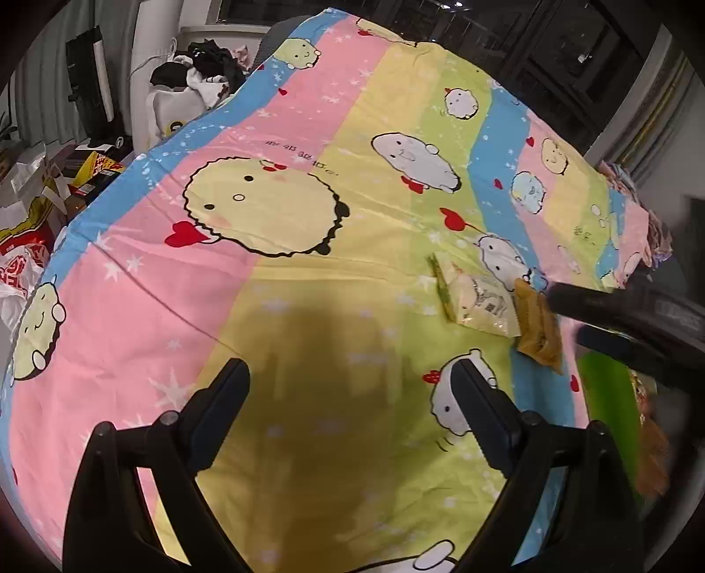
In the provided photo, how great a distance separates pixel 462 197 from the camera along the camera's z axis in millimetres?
375

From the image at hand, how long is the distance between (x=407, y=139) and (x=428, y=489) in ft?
1.596

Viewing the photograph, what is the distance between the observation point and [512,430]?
6.3 cm

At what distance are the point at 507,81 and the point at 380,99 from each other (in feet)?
3.041

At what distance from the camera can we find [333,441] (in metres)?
0.137

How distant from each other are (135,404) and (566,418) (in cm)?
37.0

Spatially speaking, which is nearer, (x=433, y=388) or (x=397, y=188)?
(x=433, y=388)

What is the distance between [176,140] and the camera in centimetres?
21.6

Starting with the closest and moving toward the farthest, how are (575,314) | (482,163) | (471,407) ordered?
(471,407) → (575,314) → (482,163)

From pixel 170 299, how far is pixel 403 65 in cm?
53.2

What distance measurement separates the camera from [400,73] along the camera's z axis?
0.381m

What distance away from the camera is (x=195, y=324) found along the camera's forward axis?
13.7cm

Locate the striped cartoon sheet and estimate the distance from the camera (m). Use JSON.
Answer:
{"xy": [309, 247], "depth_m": 0.211}

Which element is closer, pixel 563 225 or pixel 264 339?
pixel 264 339

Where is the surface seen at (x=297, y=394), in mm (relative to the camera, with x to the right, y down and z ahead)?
(-33, 61, 146)

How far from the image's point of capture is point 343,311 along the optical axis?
189mm

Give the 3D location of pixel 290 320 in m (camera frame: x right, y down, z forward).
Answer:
(-0.040, 0.020, 0.168)

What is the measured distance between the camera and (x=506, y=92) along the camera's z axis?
1.411ft
